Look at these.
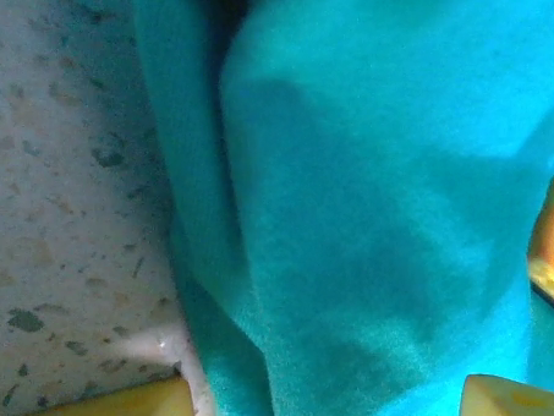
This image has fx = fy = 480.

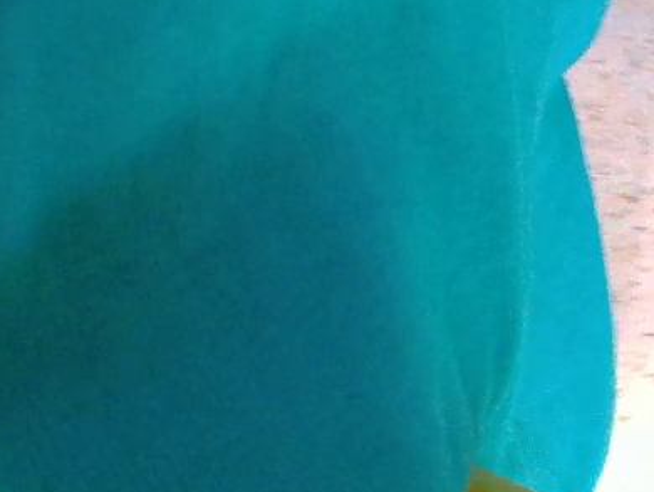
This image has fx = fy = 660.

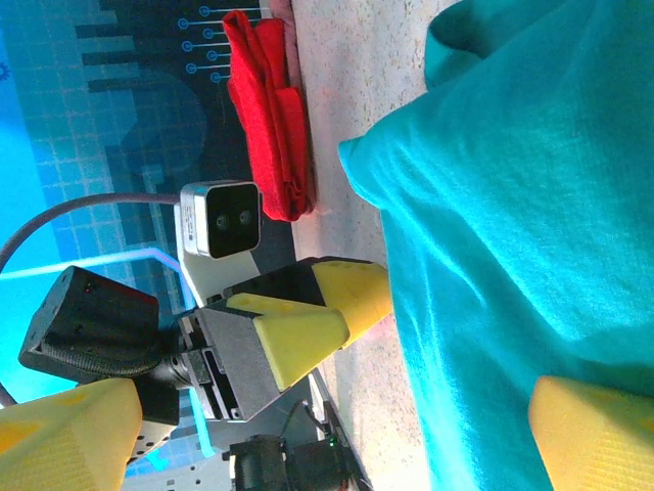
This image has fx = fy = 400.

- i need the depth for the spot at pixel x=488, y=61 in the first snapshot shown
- Roughly 8.4 cm from the viewpoint.
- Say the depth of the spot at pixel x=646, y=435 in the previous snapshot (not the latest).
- The camera is 24.9 cm from the spot at pixel x=646, y=435 in the previous snapshot (not the latest).
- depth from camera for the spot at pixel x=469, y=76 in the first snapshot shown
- Its depth is about 8.2 cm.
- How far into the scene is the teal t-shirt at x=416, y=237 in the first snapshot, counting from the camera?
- Roughly 8.8 cm from the viewpoint.
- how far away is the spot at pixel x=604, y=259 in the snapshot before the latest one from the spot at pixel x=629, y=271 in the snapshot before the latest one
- Approximately 1.2 cm.
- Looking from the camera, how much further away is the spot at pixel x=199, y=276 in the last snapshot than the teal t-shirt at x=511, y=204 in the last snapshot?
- The spot at pixel x=199, y=276 in the last snapshot sits 15.7 cm further back.
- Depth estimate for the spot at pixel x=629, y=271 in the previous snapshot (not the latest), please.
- 24.2 cm from the camera.
